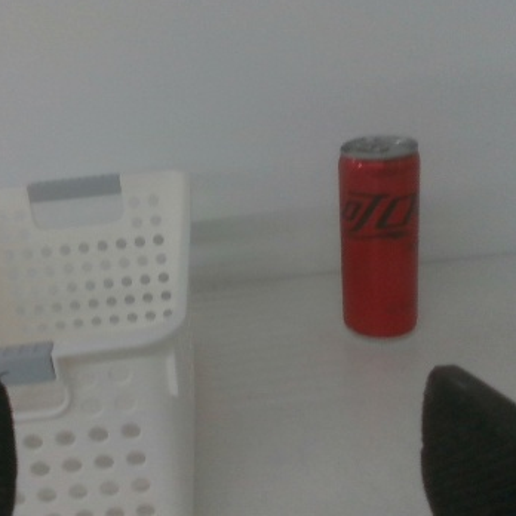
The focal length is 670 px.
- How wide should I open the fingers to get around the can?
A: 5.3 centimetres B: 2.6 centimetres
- A: 5.3 centimetres
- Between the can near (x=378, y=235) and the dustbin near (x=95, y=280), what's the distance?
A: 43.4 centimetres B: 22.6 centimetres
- B: 22.6 centimetres
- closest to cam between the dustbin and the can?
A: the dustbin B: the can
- B: the can
